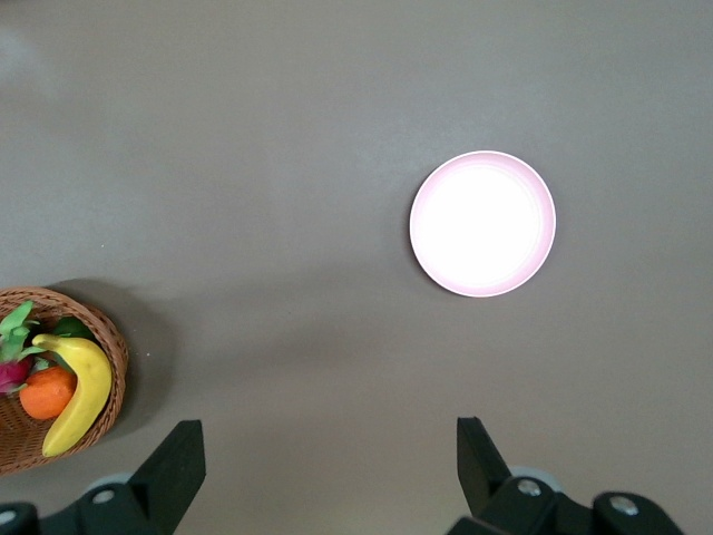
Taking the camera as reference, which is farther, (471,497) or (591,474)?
(591,474)

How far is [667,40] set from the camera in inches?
22.16

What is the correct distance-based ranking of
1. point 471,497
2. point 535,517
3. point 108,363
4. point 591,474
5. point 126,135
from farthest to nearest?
point 591,474 > point 126,135 > point 108,363 > point 471,497 > point 535,517

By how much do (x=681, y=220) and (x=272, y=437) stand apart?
2.187ft

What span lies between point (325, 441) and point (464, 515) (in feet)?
0.801

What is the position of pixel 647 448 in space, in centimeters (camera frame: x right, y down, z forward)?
(43.2, 26.9, 64.0)

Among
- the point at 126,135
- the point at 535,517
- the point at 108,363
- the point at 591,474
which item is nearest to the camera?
the point at 535,517

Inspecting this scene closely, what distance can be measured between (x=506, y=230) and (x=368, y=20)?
337mm

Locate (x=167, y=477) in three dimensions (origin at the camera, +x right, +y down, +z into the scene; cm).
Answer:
(-5.4, 5.9, 12.1)

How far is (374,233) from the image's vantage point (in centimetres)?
60.7

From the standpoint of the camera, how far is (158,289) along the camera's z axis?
0.626 metres

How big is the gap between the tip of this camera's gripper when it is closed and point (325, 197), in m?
0.468

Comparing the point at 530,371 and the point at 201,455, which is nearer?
the point at 201,455

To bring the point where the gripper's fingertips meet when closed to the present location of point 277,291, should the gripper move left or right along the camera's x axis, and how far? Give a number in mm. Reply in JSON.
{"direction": "left", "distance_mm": 106}

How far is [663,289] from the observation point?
1.991 ft

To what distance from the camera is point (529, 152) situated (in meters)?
0.587

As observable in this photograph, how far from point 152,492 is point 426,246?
1.677 feet

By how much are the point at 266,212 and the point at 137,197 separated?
186mm

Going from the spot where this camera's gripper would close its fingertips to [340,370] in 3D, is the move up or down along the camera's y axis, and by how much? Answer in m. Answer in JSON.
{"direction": "down", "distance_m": 0.089}

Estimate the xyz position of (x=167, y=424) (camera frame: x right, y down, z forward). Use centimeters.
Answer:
(-29.3, 23.7, 65.4)

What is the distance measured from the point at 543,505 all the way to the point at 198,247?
23.29 inches

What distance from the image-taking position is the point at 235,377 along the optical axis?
0.641 meters

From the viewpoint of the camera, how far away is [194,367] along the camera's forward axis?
640 mm

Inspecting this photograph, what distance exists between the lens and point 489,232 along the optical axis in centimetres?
59.3

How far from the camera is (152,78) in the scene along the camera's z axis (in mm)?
587

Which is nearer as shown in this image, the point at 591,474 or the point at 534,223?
the point at 534,223

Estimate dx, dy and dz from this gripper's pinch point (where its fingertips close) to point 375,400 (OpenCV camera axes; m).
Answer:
(0.036, 0.135, 0.477)
